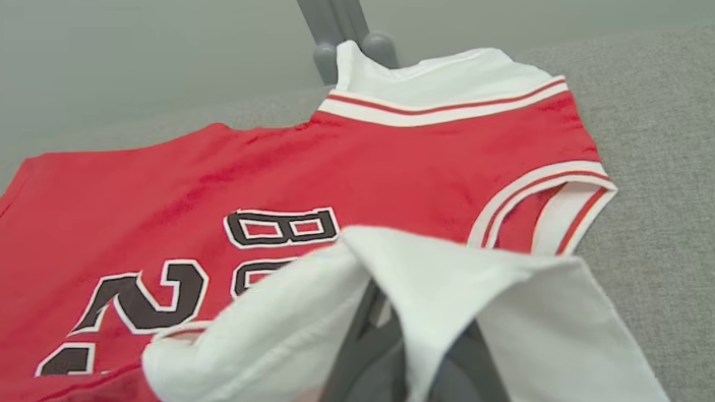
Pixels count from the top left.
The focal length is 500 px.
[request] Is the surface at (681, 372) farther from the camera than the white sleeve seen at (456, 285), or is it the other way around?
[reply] surface at (681, 372)
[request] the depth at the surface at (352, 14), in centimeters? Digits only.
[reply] 63.1
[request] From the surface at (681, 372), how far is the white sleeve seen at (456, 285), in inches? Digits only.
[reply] 5.9
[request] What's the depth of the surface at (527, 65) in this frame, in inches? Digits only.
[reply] 12.7
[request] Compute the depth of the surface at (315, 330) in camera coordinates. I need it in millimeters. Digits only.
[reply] 125
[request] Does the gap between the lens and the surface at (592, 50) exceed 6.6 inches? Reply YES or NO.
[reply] YES
